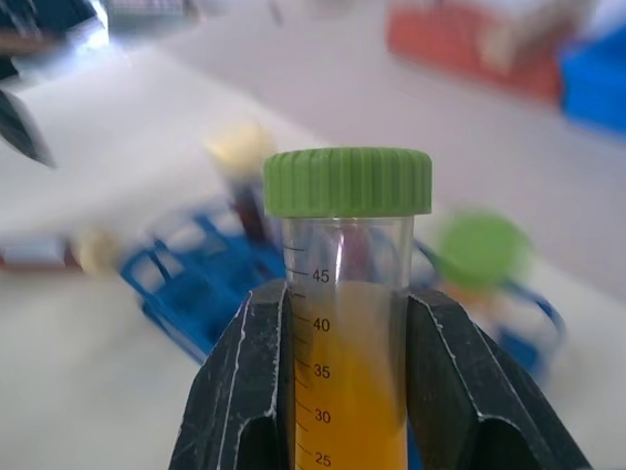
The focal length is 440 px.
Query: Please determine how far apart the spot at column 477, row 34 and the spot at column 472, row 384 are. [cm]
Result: 49.4 cm
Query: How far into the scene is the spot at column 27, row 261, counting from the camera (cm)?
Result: 33.4 cm
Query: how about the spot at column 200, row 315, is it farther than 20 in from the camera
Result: no
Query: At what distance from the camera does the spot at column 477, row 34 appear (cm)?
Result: 46.9 cm
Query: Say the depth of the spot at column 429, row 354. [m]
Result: 0.077 m
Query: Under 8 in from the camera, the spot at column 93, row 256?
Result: no
